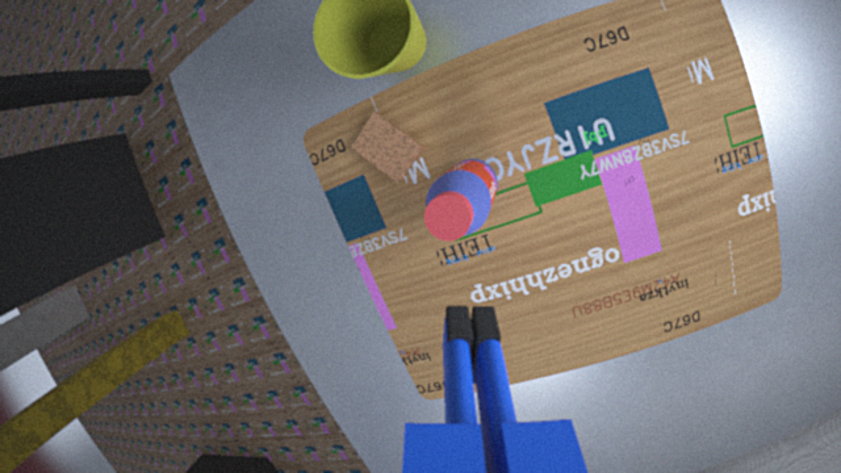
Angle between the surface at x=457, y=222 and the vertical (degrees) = 90
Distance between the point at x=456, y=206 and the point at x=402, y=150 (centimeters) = 14.0
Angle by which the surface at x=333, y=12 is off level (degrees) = 81
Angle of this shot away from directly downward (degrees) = 23
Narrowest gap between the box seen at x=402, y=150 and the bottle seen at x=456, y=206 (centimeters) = 3.3
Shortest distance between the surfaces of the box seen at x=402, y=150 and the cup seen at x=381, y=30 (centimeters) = 3.9
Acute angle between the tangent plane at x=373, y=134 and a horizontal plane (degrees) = 0
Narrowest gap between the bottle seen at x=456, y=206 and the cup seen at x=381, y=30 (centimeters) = 8.8
